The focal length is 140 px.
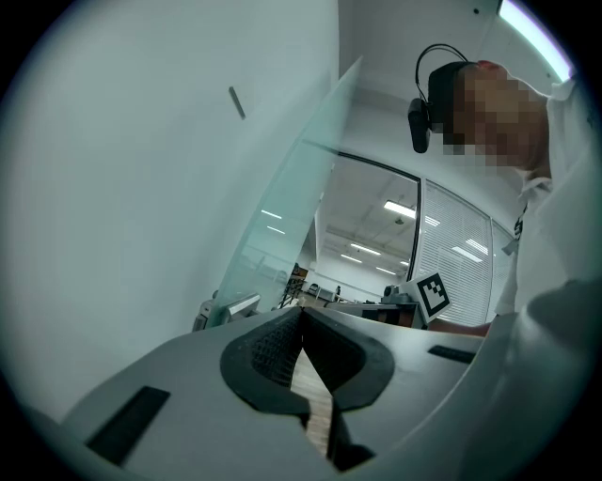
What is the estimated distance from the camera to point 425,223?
3.248ft

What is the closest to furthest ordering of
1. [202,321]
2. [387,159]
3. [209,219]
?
[202,321] → [209,219] → [387,159]

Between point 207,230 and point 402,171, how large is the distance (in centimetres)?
156.6

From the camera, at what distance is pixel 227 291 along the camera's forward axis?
0.176 metres

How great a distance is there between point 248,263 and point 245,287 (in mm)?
62

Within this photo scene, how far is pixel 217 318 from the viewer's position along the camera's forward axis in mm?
169

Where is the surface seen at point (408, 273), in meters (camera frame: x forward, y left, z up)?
(0.923, -0.829, -0.262)

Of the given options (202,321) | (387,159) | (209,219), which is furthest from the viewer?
(387,159)

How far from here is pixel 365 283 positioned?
198.01 inches

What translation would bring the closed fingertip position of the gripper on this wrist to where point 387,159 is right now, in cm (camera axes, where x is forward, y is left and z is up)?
(102.8, -82.4, 83.2)

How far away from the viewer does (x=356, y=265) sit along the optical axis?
514.3 cm

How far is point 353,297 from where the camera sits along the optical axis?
4974mm

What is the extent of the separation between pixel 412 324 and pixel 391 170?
144.2 centimetres

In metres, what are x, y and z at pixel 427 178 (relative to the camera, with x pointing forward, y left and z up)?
(1.067, -1.261, 0.617)

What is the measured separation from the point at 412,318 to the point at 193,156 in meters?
0.441

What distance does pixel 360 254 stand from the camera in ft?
17.016

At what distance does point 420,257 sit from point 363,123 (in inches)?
59.85

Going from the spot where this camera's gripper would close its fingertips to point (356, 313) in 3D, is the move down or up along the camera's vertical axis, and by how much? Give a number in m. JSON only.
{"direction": "down", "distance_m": 0.053}

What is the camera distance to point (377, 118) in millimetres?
1261

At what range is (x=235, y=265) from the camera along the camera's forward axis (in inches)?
6.92

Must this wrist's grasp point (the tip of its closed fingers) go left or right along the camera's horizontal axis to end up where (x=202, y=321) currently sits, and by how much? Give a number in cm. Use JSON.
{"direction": "left", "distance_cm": 14.1}

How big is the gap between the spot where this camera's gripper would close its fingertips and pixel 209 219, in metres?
0.296

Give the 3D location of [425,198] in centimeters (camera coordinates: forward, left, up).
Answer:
(103.9, -115.6, 38.2)

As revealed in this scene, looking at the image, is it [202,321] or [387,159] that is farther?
[387,159]

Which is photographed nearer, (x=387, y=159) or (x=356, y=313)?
(x=356, y=313)

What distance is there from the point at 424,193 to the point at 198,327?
1.680 m
